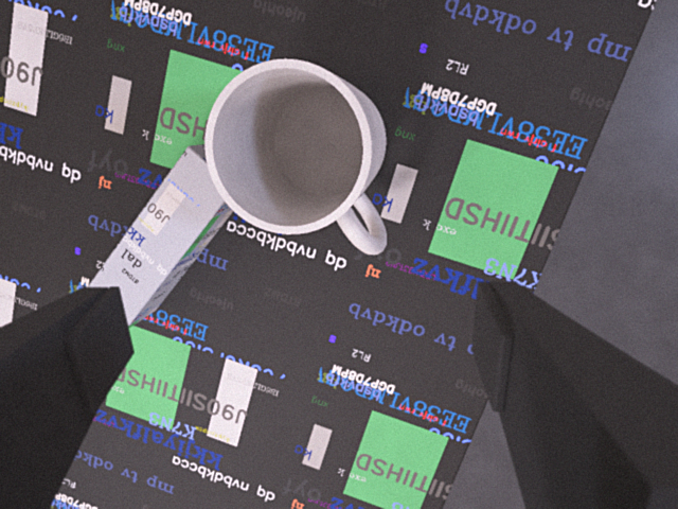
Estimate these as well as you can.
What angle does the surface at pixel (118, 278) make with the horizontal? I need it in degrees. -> 0
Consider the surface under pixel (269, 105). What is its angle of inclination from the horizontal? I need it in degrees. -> 89
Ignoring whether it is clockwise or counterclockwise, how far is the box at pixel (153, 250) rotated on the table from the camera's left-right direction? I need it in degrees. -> 50
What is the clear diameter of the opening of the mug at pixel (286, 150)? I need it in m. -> 0.074
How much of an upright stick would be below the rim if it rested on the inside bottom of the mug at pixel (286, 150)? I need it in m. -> 0.102
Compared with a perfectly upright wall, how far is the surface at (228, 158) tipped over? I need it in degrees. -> 0
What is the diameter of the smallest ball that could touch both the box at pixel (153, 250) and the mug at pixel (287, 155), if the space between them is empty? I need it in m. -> 0.015
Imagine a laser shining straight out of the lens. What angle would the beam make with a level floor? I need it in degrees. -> 73
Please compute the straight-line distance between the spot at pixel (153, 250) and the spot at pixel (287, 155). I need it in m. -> 0.109
